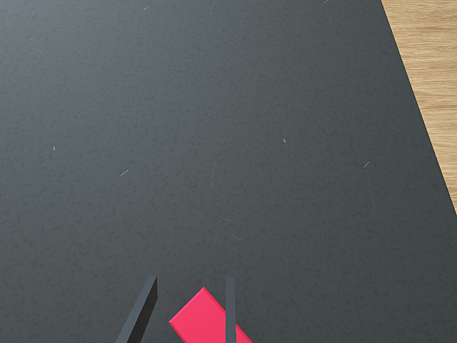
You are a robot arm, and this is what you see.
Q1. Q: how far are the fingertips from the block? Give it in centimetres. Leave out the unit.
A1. 4.3

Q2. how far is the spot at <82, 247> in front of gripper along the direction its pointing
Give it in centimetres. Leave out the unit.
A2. 6.9

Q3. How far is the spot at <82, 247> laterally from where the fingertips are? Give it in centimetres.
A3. 9.2 to the left

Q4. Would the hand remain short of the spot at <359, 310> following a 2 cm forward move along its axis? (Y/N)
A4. Y

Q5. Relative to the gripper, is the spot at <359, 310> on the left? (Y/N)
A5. N

